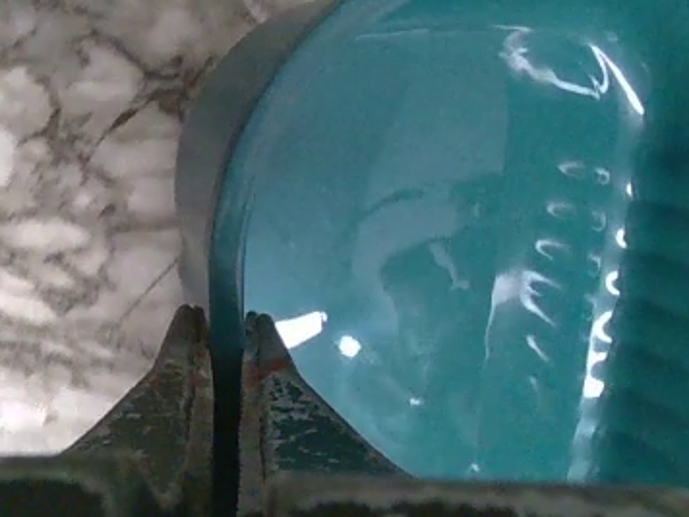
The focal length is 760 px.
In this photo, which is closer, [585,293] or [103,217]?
[103,217]

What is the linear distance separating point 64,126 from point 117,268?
1.80 inches

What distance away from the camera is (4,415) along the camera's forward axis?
0.22 m

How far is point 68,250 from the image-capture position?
0.728ft

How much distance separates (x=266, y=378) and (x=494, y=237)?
155 mm

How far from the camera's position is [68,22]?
21.1 centimetres

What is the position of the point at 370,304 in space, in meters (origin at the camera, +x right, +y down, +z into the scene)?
(0.007, 0.014, 0.238)

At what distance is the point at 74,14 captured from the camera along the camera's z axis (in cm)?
21.1

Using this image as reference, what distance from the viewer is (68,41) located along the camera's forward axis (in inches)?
8.35

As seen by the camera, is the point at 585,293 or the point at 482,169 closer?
the point at 482,169

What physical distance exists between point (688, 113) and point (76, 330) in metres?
0.19

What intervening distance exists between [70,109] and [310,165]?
74 millimetres

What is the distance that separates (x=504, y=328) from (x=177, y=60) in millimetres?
136

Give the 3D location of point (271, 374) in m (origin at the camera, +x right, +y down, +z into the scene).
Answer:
(-0.010, 0.016, 0.106)

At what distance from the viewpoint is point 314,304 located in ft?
0.75

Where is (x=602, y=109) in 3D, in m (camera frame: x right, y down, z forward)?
(0.078, -0.046, 0.243)

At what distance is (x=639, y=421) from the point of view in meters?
0.27

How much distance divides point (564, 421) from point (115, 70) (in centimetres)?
19.2

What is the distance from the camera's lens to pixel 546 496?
35 millimetres

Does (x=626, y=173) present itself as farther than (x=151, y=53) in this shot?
Yes

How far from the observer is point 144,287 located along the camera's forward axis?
232 mm
